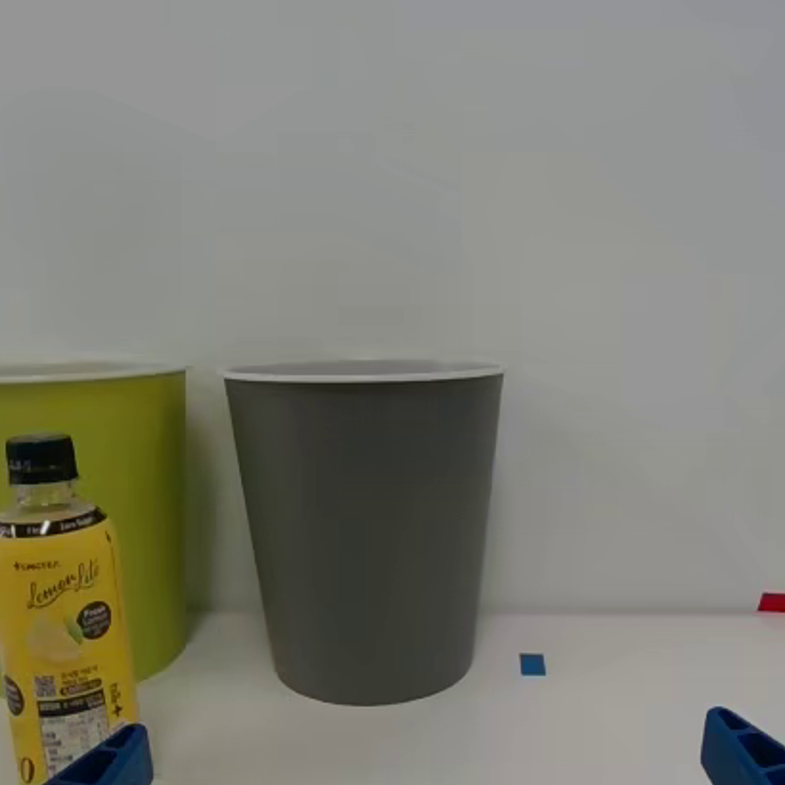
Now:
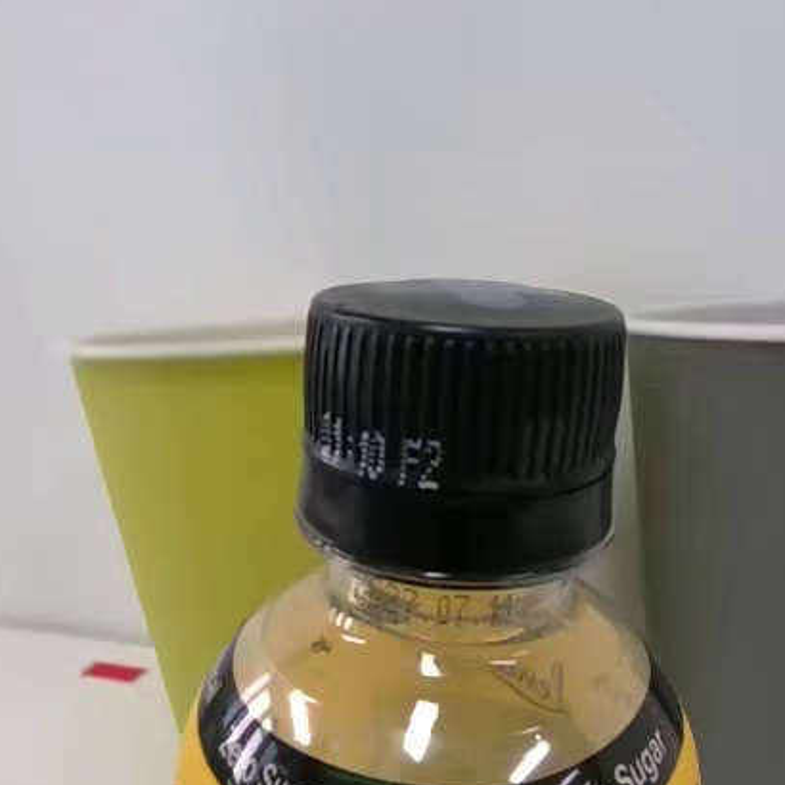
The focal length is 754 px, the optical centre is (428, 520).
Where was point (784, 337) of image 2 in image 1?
[260, 381]
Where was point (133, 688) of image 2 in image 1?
out of view
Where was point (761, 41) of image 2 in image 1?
[304, 223]
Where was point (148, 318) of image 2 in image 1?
out of view
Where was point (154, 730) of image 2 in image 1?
out of view
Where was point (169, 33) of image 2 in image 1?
out of view
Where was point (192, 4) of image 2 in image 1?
out of view
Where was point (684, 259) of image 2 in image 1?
[278, 336]
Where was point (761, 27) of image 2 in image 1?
[303, 216]
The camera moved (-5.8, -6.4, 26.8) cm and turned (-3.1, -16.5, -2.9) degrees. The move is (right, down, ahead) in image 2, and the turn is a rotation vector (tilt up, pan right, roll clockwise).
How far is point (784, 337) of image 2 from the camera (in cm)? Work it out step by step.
Same point in image 1: (260, 381)
Lens distortion: small
With the camera's turn undone = (260, 381) rotated by (3.1, 16.5, 2.9) degrees = (487, 339)
Shift in x = 487 − 784 = -297 px
Pixels from centre = 487 − 428 = 59 px
Depth = (focal length × move right − pixels from centre × move ahead) / shift = (754 × (-5.8) − 59 × 26.8) / (-297) = (-4373.2 − 1581.2) / (-297) = -5954.4 / (-297) = 20.0 cm
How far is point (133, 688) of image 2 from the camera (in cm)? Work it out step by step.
Same point in image 1: out of view, so can't triangulate
Depth ≈ 47.8 cm
